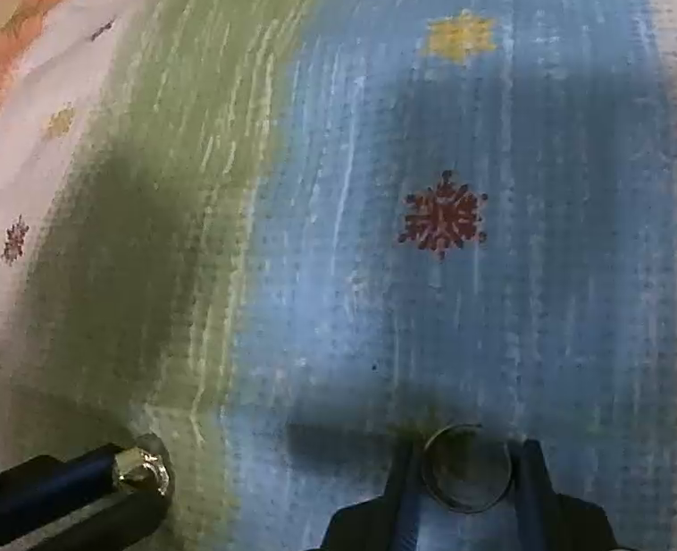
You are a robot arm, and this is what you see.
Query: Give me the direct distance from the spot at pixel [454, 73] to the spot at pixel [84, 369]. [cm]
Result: About 15.2cm.
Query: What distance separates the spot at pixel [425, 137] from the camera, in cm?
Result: About 15.0cm.
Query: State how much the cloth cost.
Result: Can't tell from the photo
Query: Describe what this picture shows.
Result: Dark gripper jaws hold a thin metal ring, with a shiny metallic piece in another dark gripper at the lower left, above a cloth with green, blue and whitish bands and snowflake-like motifs.
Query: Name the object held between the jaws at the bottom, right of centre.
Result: A thin metal ring
